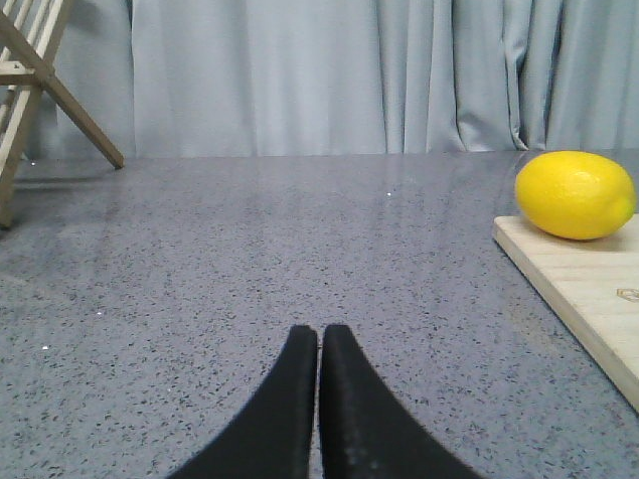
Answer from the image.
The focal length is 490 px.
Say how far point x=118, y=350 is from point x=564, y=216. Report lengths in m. 0.305 m
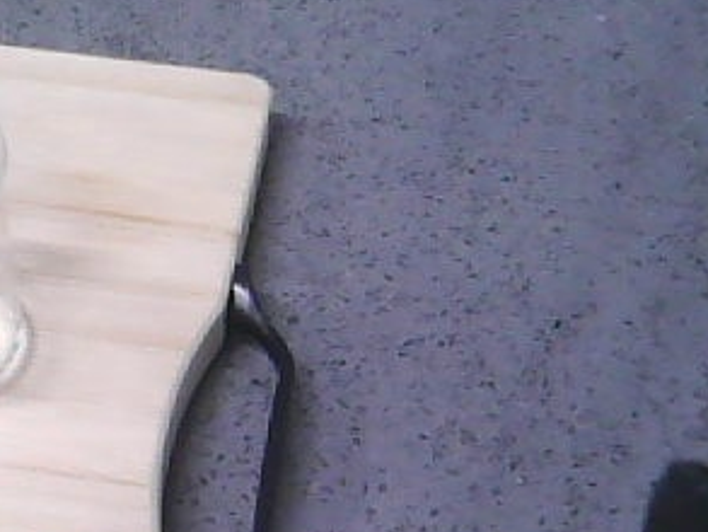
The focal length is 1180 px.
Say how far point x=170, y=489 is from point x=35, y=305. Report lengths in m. 0.060 m
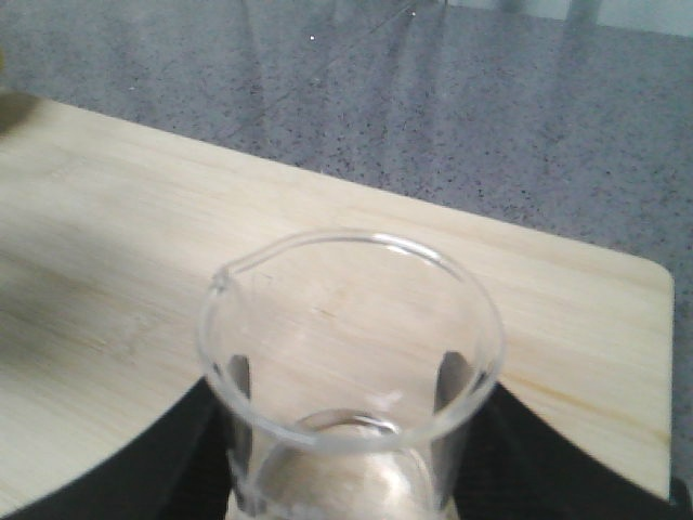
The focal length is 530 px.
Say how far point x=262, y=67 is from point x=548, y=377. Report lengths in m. 0.302 m
